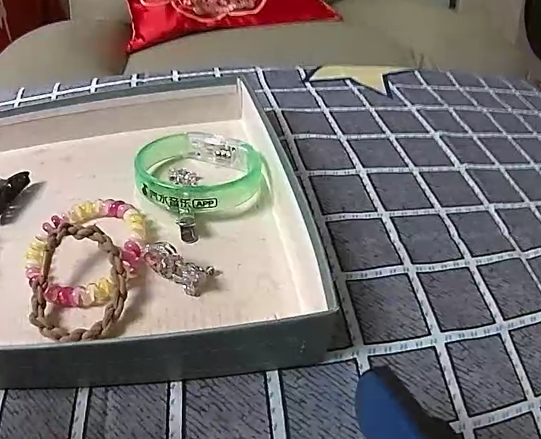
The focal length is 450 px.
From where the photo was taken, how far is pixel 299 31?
753 mm

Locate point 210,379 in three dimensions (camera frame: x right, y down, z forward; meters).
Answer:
(-0.023, 0.065, 0.173)

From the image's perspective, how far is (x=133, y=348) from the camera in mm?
147

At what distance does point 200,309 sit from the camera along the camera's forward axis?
0.647ft

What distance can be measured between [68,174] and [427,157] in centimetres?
24.8

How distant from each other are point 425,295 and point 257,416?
103mm

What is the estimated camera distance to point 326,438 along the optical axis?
0.155 m

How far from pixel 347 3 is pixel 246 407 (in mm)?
983

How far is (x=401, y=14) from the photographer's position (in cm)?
83.3

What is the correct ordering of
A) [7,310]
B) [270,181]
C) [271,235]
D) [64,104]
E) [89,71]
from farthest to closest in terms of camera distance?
[89,71] → [64,104] → [270,181] → [271,235] → [7,310]

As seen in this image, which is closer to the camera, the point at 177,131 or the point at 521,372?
the point at 521,372

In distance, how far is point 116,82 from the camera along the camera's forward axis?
39.0 cm

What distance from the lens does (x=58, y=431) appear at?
0.147 meters

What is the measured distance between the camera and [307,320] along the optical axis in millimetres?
157

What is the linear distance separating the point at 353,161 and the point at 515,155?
5.77 inches

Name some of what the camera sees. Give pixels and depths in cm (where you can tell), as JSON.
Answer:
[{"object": "tray", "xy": [61, 366], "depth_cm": 14.9}, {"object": "green bangle", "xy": [203, 184]}]

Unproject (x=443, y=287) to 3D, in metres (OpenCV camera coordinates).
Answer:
(0.090, 0.033, 0.216)

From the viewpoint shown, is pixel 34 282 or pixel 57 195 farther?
pixel 57 195
